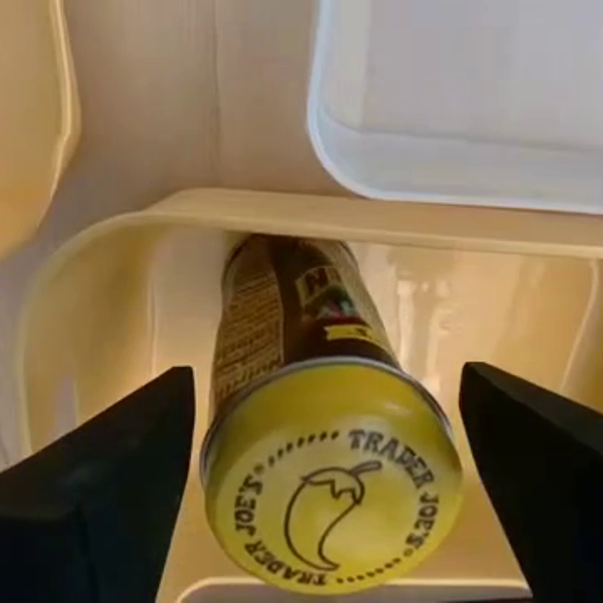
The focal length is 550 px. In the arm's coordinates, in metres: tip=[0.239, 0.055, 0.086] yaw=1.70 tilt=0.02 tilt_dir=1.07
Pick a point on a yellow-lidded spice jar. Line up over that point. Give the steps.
Yellow-lidded spice jar: at (320, 478)
Where the gripper would land: (328, 393)
Offset right in the picture ≈ -0.003 m
Offset up in the picture ≈ -0.007 m
Picture right, in the arm's axes = (cos(yaw), sin(yaw)) = (cos(1.70), sin(1.70)) = (-0.129, 0.992)
Picture up, in the arm's axes = (-sin(yaw), cos(yaw)) = (-0.992, -0.129)
Move = offset right * picture right + offset up * picture up = -0.003 * (-0.129, 0.992) + (-0.007) * (-0.992, -0.129) = (0.007, -0.002) m
Target = tip + move = (0.239, 0.055) + (0.007, -0.002) = (0.246, 0.053) m
Distance to move = sqrt(0.007^2 + (-0.002)^2) = 0.007 m
Lined up already (within 0.02 m)? 0.007 < 0.02, so yes
